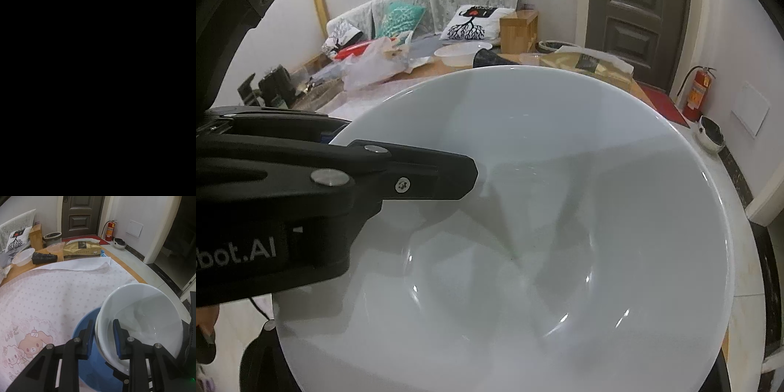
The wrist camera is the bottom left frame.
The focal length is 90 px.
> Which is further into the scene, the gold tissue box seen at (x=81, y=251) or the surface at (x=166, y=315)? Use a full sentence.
As for the gold tissue box seen at (x=81, y=251) and the surface at (x=166, y=315), the farther away is the gold tissue box seen at (x=81, y=251).
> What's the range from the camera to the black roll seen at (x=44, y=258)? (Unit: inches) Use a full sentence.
Measured from the camera, the black roll seen at (x=44, y=258) is 12.8 in away.
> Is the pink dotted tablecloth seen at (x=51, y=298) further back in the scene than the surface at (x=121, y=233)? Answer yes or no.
no
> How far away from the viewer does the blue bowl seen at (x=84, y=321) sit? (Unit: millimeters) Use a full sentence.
The range from the camera to the blue bowl seen at (x=84, y=321) is 174 mm.
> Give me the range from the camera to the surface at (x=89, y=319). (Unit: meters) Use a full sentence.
Measured from the camera, the surface at (x=89, y=319) is 0.183 m away.
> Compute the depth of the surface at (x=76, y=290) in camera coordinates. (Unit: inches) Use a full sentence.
The distance between the lens and the surface at (x=76, y=290) is 10.8 in.
